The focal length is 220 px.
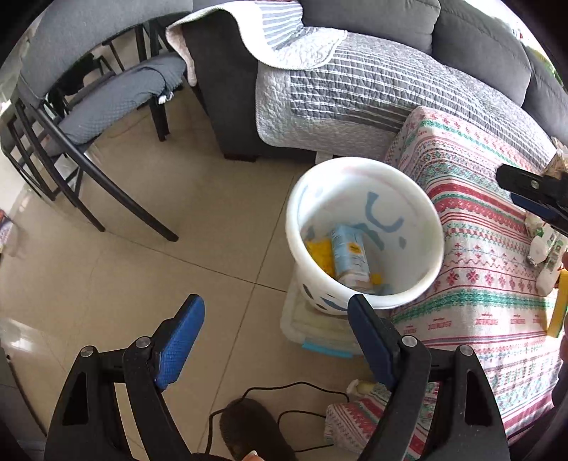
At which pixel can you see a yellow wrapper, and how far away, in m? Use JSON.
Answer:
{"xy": [320, 254], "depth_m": 0.367}

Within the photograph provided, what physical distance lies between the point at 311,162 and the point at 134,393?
0.640m

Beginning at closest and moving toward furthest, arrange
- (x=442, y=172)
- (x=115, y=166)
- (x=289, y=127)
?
1. (x=442, y=172)
2. (x=289, y=127)
3. (x=115, y=166)

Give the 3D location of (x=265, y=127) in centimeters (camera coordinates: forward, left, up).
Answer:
(50.4, 3.2, 28.6)

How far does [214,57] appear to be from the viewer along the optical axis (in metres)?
0.369

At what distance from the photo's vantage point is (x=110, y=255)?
0.562m

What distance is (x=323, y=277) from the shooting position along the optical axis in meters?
0.185

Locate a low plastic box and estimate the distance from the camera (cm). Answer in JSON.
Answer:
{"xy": [316, 330], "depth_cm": 33.4}

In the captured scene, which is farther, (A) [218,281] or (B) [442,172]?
(A) [218,281]

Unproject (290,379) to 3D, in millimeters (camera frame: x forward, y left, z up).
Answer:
(399, -27, -301)

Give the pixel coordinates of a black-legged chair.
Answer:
(99, 103)

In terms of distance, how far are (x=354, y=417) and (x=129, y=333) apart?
55.9 cm

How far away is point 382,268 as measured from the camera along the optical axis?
1.091ft

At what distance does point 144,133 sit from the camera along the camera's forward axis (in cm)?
88.9

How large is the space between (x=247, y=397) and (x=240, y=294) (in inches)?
9.66

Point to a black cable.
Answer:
(277, 388)

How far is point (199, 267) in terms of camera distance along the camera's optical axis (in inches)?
21.10

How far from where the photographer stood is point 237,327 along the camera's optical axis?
46.1 cm

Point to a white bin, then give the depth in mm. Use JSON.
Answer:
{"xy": [366, 170], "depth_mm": 262}

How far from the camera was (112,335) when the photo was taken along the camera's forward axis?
0.441 metres

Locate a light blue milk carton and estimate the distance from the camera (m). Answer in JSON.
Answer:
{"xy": [350, 254], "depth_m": 0.330}

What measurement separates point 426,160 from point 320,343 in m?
0.336

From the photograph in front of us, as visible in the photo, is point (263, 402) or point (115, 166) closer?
point (263, 402)
